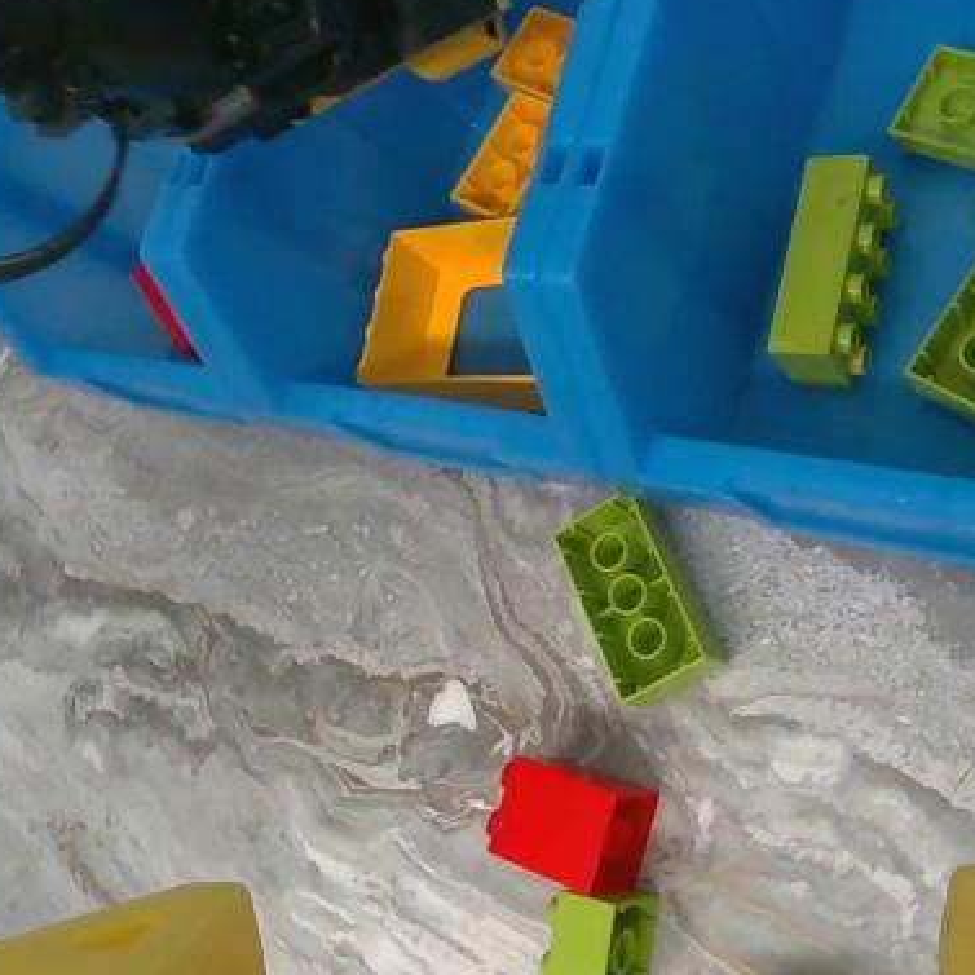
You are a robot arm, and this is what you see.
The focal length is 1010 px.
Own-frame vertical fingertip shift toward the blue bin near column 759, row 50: up
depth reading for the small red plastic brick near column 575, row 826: 301 mm
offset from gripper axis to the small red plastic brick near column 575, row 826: 4 mm left and 134 mm down
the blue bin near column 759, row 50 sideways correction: 50 mm right
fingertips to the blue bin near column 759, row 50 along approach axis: 260 mm
